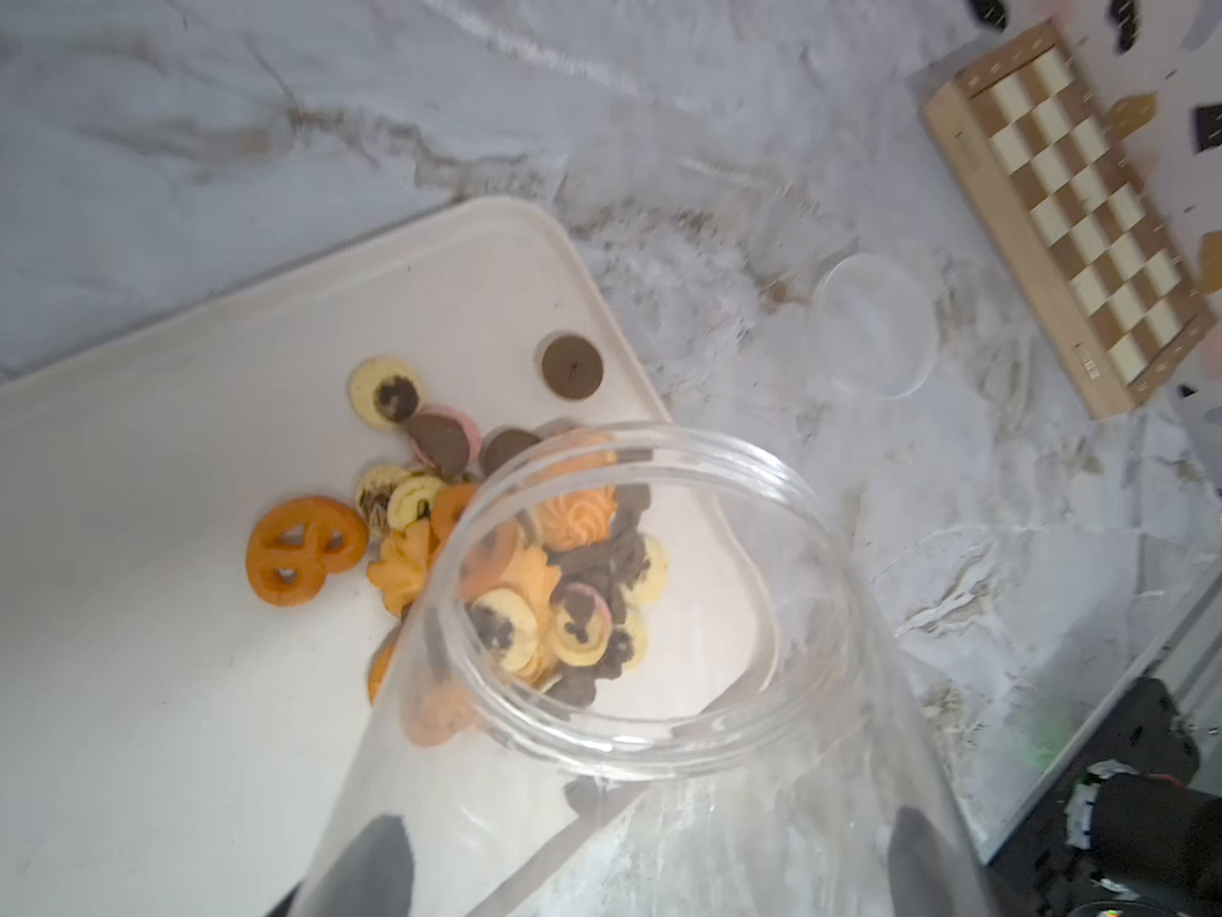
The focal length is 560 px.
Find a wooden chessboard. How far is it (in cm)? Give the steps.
Pixel: (1066, 218)
Endpoints: (981, 57), (1165, 379)
Span in the image = √((1165 - 981)² + (379 - 57)²) = 371 px
Physical span ≈ 23.6 cm
Depth = focal length · physical span / span in the image = 560 · 23.6 / 371 = 35.6 cm
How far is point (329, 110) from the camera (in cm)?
26.3
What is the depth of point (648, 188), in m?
0.311
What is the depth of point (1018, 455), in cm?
37.6
